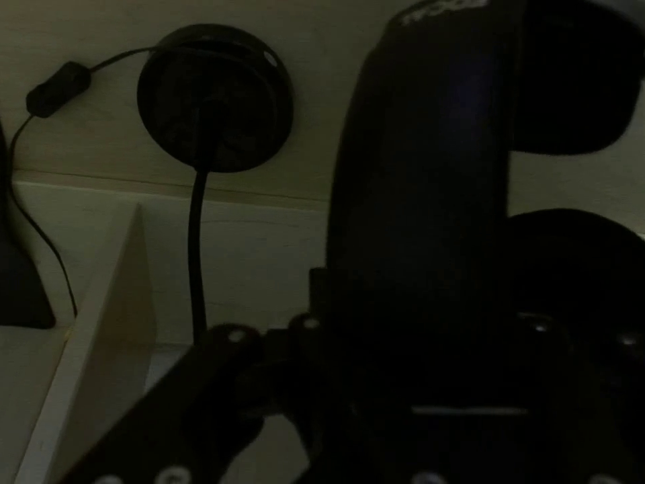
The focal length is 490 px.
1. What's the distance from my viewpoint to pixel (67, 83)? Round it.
36 cm
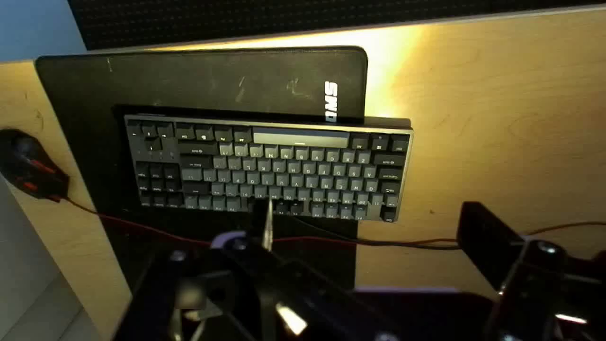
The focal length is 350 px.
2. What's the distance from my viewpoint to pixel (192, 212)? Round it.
52 cm
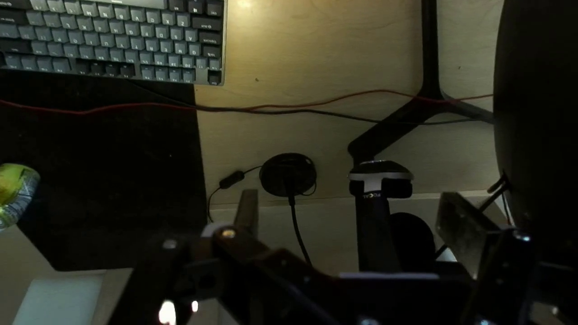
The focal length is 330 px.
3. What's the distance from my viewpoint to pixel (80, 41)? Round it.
45 cm
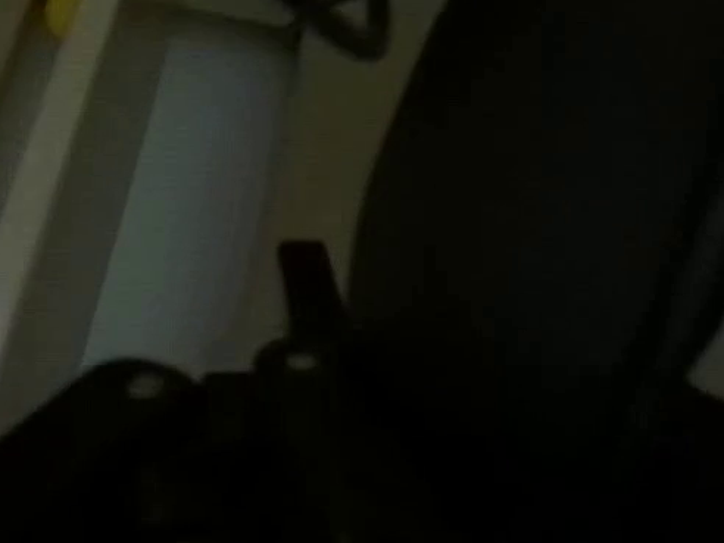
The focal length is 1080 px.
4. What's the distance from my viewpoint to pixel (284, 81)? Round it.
77 cm
